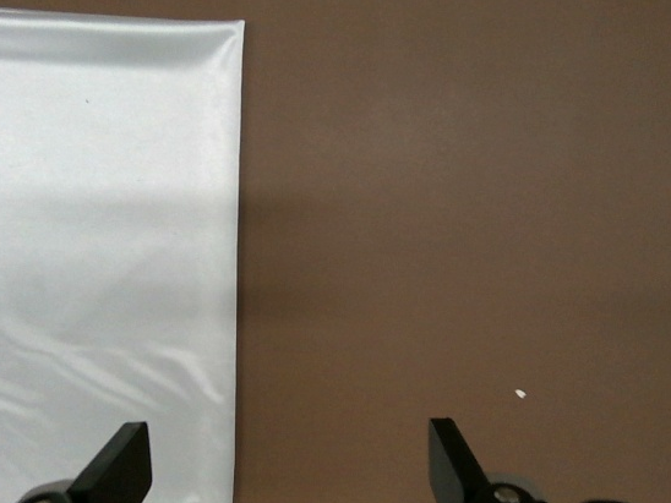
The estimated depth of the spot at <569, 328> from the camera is 497 mm.
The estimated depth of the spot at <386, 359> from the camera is 499 mm.
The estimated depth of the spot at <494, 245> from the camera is 480 mm.
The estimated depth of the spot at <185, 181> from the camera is 463 mm.
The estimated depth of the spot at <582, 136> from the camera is 464 mm.
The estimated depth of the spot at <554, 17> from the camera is 445 mm.
